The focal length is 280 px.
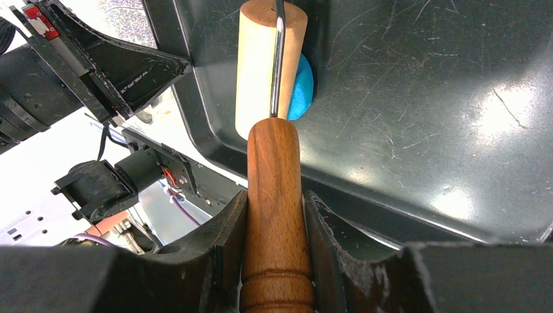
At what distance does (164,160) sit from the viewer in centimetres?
47.9

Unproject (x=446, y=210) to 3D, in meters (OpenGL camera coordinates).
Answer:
(0.122, -0.037, -0.204)

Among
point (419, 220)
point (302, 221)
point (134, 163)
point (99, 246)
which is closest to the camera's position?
point (99, 246)

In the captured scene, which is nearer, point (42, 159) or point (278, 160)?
point (278, 160)

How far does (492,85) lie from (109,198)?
0.456 meters

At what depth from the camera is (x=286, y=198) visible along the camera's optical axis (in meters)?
0.121

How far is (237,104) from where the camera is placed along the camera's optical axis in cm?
20.8

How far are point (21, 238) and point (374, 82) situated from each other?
0.449 m

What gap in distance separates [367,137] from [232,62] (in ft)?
0.455

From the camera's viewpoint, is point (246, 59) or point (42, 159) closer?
point (246, 59)

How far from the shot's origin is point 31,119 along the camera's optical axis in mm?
212

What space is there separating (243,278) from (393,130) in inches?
5.72

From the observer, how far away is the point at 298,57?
17.6cm

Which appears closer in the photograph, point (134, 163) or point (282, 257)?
point (282, 257)

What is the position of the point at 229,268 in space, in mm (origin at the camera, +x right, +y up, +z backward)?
(-16, -35, -91)

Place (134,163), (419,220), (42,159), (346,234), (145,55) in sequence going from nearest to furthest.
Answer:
(346,234) → (419,220) → (145,55) → (134,163) → (42,159)

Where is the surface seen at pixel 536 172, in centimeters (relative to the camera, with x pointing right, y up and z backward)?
(14.3, -0.7, -15.5)

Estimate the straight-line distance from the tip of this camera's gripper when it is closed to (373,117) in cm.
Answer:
9.7

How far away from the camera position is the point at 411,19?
152 millimetres

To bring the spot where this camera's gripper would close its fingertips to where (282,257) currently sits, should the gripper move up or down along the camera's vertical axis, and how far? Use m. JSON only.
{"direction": "down", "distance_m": 0.018}

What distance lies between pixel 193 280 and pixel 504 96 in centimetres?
17.2

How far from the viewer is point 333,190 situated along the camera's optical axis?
261 millimetres

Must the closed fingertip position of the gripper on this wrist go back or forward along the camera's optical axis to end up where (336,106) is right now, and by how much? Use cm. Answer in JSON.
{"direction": "forward", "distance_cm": 6.5}

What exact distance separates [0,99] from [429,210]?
1.052 ft

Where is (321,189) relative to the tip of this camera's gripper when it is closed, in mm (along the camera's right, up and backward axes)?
(40, -10, -117)

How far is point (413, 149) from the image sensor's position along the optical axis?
19.4 centimetres

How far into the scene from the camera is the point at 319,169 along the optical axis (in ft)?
0.870
